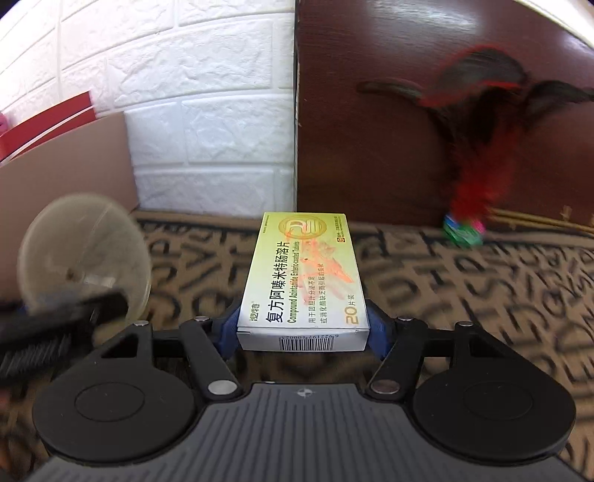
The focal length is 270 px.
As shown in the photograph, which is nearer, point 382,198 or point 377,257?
point 377,257

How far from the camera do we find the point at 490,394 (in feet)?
0.15

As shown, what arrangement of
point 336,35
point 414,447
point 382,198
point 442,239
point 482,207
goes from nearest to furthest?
point 414,447 → point 336,35 → point 482,207 → point 442,239 → point 382,198

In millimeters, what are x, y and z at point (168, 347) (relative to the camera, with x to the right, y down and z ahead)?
(-44, 35, 78)

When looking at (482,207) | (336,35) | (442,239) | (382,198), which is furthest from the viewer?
(382,198)

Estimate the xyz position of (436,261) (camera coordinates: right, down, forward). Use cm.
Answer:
(10.5, 1.7, 20.3)

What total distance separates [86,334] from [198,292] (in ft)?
0.30

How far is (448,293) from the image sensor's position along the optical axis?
17.4cm

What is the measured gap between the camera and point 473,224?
222mm

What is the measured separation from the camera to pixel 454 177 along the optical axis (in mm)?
226

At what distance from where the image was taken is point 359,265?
0.20 meters

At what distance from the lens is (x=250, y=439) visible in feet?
0.14

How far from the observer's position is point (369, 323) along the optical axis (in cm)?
11.1

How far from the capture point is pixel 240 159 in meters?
0.27

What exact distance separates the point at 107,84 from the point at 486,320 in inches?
16.79

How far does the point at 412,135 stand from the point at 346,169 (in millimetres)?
69

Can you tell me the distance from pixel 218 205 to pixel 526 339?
31.6 centimetres

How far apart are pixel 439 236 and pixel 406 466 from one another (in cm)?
23.3

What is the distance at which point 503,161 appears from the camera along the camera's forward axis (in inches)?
6.50

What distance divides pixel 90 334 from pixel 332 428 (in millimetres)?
112

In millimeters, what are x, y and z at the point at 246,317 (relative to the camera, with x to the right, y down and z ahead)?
(-25, 33, 115)

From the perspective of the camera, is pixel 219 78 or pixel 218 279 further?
pixel 219 78
